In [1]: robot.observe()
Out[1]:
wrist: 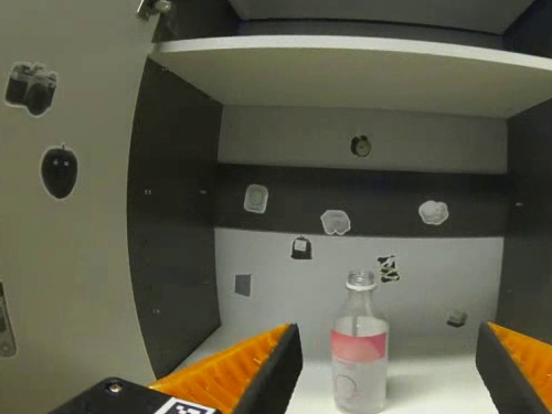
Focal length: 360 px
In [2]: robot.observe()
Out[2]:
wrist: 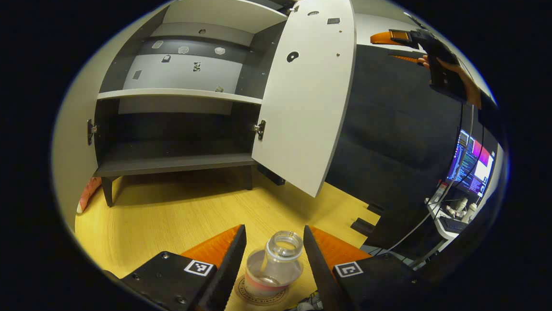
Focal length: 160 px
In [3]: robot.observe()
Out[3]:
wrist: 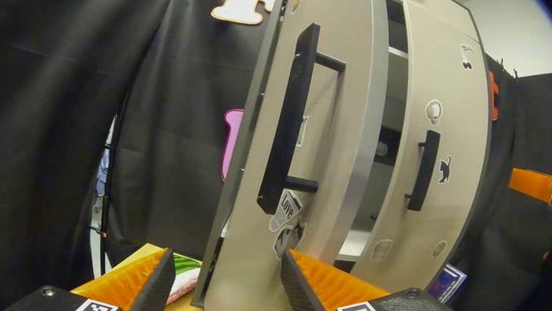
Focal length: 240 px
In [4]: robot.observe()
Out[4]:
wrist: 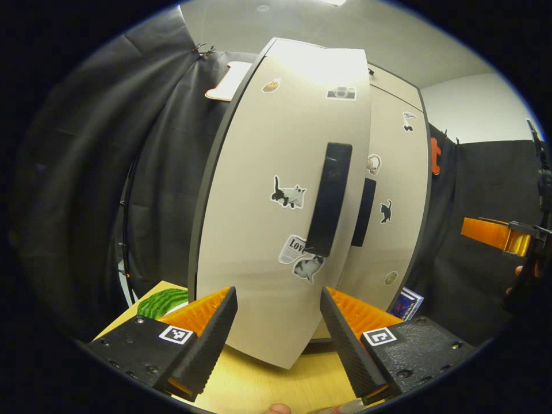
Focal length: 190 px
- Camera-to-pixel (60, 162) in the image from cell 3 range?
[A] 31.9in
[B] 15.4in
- [B] 15.4in
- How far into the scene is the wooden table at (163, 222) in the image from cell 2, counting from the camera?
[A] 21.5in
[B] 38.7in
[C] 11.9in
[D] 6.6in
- [C] 11.9in
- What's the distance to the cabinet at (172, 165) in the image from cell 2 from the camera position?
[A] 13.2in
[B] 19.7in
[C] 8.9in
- [A] 13.2in
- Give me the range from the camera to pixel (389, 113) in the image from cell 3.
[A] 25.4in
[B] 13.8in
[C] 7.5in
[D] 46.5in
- [A] 25.4in
